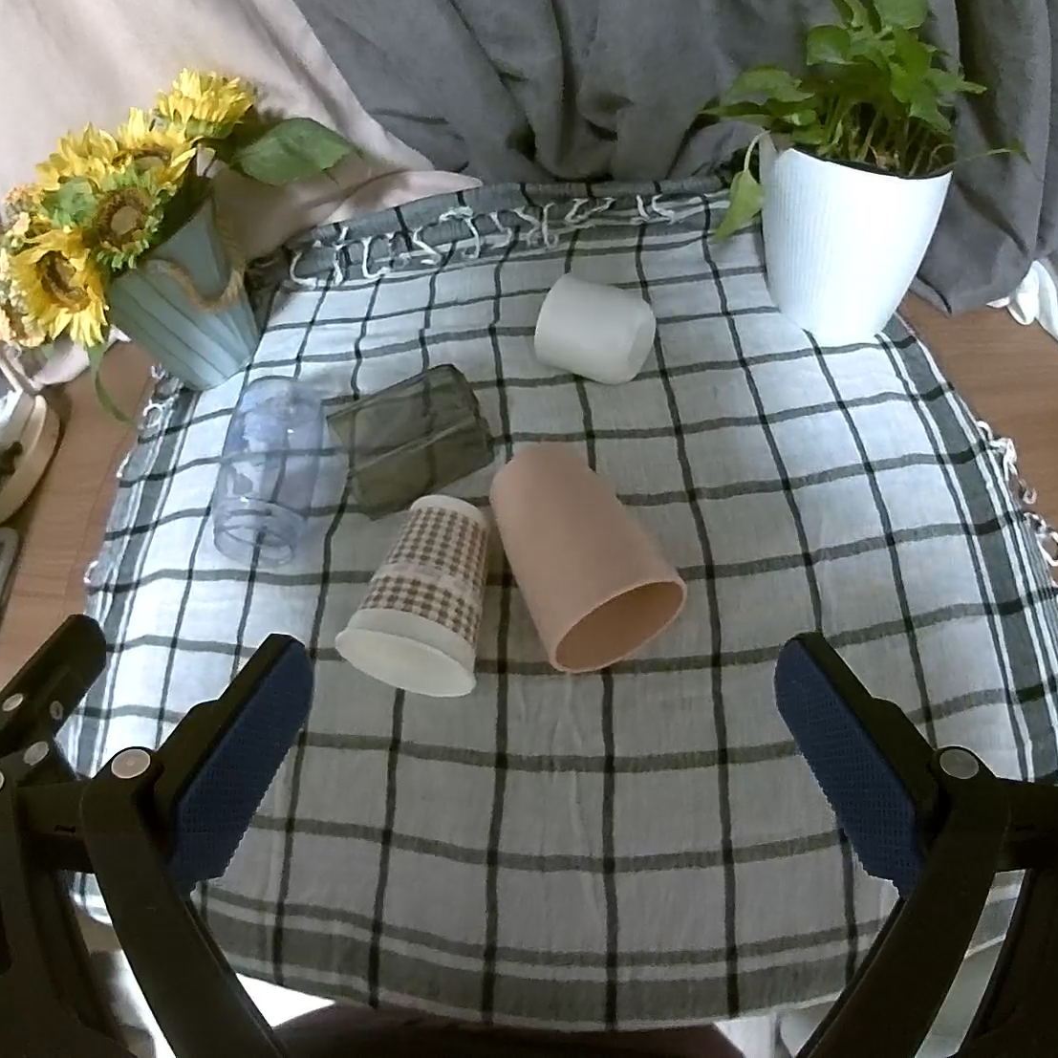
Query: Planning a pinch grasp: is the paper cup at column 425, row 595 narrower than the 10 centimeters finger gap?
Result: yes
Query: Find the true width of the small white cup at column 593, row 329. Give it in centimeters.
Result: around 7.9 centimeters
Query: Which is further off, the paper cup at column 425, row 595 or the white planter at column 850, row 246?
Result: the white planter
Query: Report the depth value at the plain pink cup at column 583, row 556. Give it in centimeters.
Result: around 26.5 centimeters
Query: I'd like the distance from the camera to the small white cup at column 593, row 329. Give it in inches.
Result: around 14.7 inches
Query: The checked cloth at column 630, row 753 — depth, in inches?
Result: around 10.6 inches
